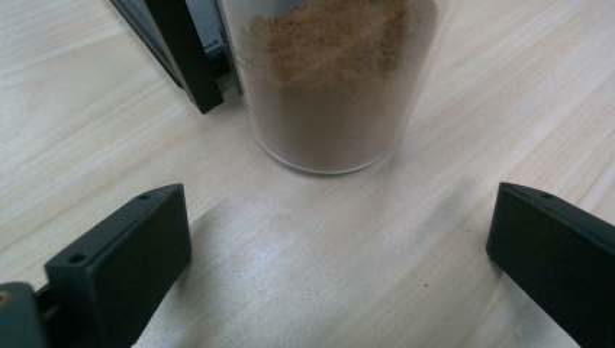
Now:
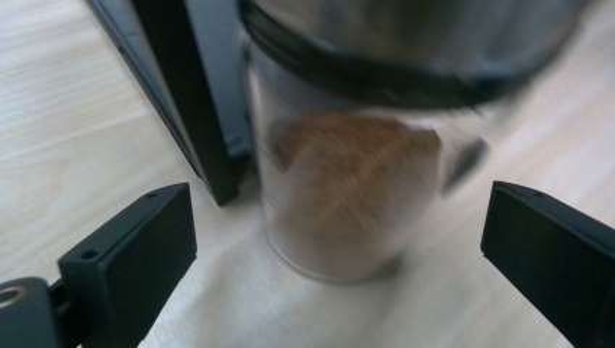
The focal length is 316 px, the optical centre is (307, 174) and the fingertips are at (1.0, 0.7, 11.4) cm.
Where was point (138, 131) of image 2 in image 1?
[113, 48]
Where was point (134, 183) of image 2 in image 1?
[113, 98]
